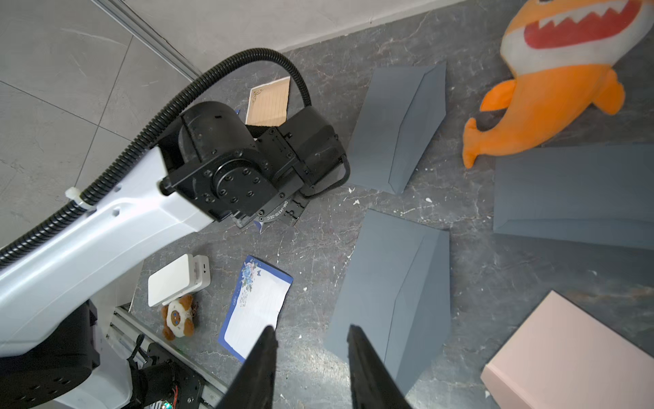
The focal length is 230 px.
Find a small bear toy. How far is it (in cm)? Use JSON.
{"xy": [178, 313], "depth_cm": 48.5}
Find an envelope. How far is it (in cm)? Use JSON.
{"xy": [403, 109], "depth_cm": 40.0}
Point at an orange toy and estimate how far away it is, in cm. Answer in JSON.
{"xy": [566, 39], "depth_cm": 24.7}
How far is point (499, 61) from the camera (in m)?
0.35
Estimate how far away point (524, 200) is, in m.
0.29
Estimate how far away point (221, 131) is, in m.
0.17
